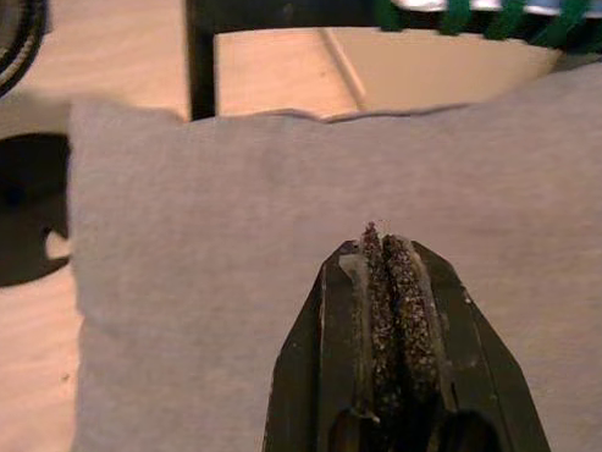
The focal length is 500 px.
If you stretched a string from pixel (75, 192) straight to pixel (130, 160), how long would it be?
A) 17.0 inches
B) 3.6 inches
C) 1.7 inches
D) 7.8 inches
C)
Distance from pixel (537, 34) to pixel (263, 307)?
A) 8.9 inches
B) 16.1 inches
A)
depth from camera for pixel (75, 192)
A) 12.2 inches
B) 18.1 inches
A)
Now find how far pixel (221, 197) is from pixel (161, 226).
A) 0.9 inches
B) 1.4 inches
B)
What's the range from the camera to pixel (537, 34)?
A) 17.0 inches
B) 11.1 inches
B)
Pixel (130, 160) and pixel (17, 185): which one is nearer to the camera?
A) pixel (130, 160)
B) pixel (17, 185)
A)
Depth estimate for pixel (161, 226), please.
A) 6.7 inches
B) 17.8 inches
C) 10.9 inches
C)
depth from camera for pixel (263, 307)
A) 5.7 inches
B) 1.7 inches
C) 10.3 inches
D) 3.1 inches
C)
